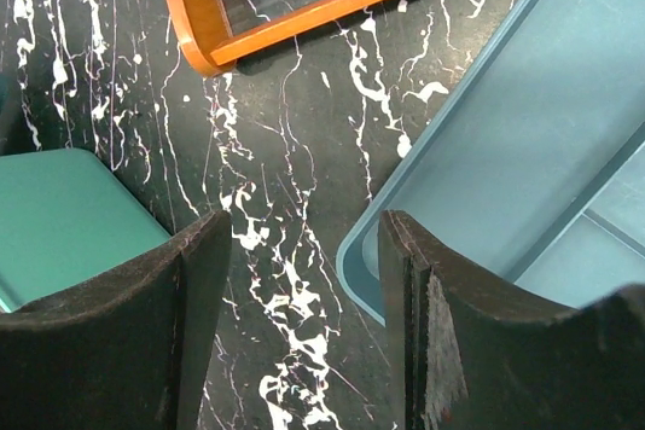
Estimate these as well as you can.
quick check: the tray at (x=561, y=172) left or right of the tool tip Answer: Right.
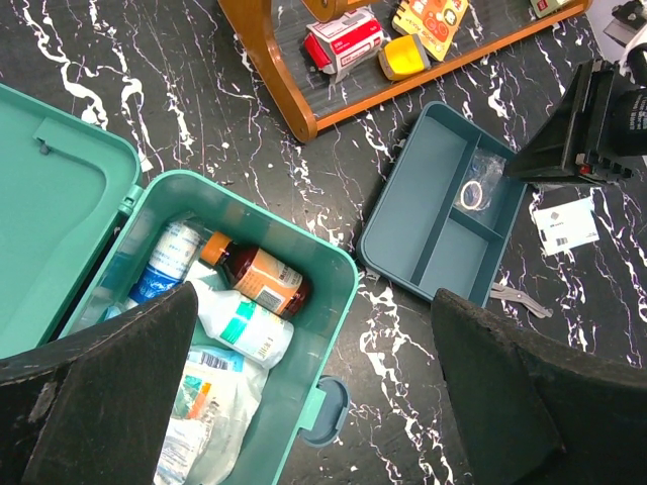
quick check: the brown bottle at (x=268, y=282) left or right of the tool tip Answer: Left.
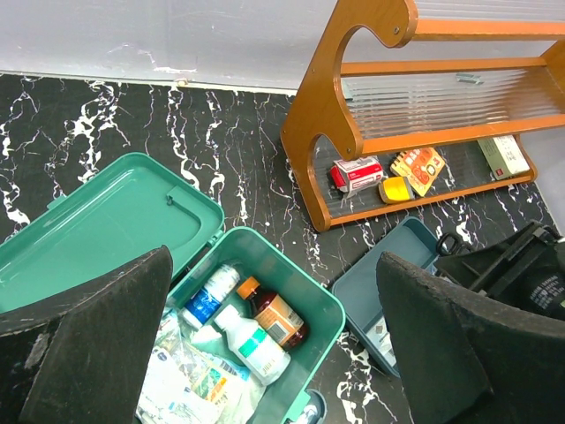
quick check: the white bottle at (x=250, y=342) left or right of the tool tip Answer: Left.
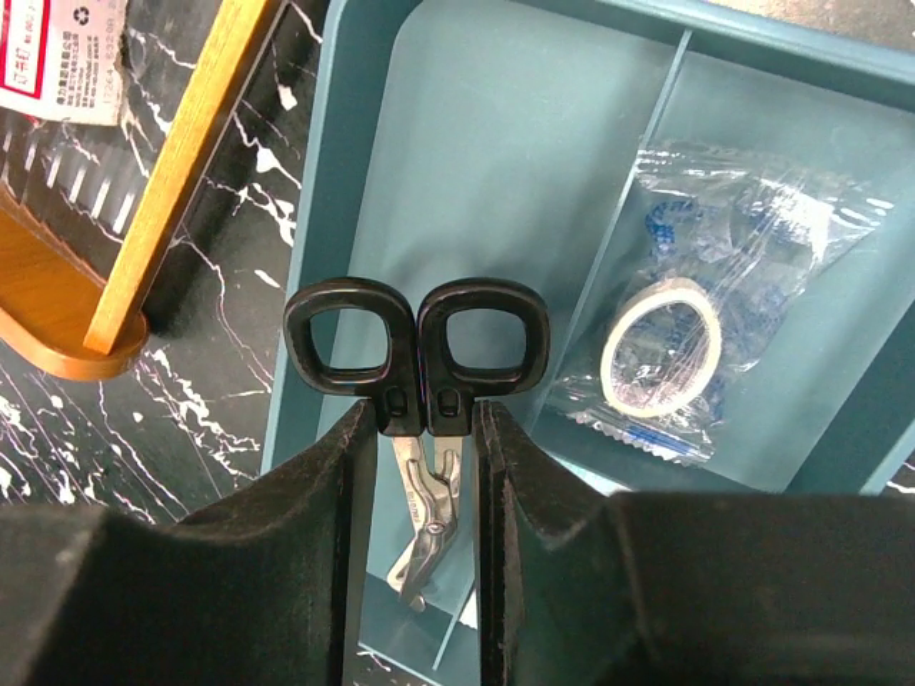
quick check: the blue tray at (x=481, y=127) left or right of the tool tip Answer: Right.
